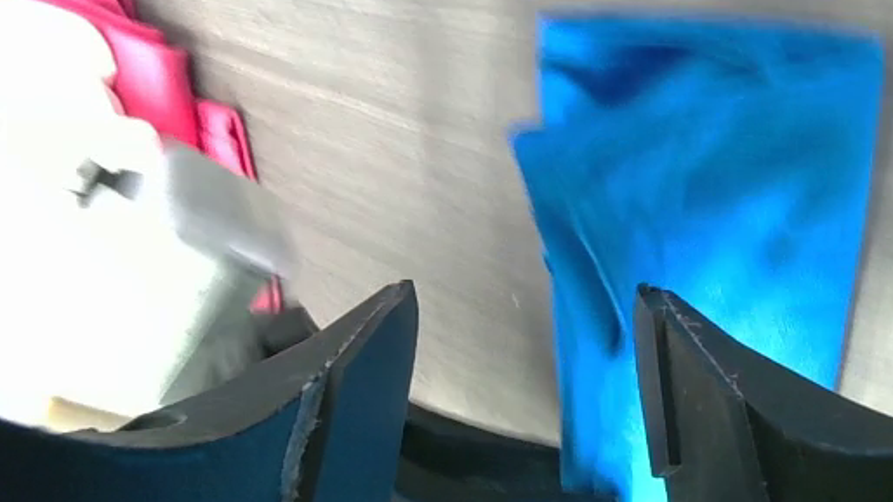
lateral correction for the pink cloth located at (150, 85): left
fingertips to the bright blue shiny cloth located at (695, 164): 5.5 cm
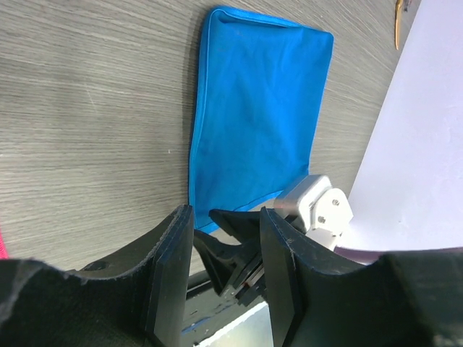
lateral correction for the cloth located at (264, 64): right
